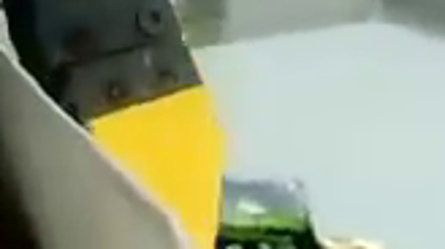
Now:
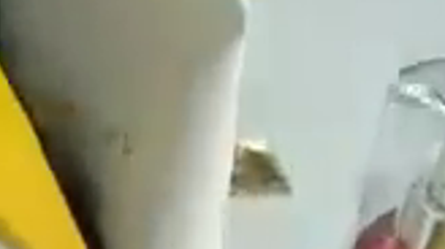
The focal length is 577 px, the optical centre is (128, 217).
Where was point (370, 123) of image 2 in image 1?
out of view
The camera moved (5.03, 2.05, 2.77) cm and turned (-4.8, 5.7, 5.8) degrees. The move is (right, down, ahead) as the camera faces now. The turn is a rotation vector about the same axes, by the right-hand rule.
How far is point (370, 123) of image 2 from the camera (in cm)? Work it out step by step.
Same point in image 1: out of view, so can't triangulate
Depth ≈ 42.8 cm
